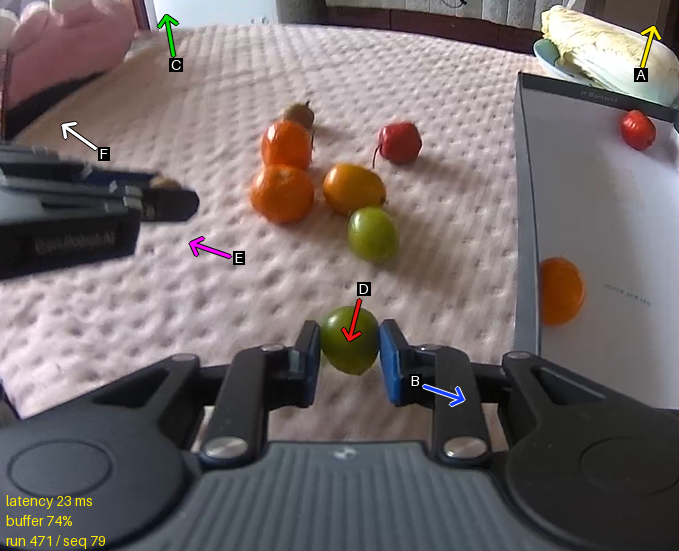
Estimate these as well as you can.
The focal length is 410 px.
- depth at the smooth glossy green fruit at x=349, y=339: 5.7 inches
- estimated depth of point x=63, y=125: 15.3 inches
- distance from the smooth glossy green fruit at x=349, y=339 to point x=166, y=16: 93.6 inches
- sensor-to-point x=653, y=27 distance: 49.6 inches
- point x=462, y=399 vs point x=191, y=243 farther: point x=191, y=243
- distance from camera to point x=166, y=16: 69.8 inches
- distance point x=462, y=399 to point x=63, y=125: 20.4 inches
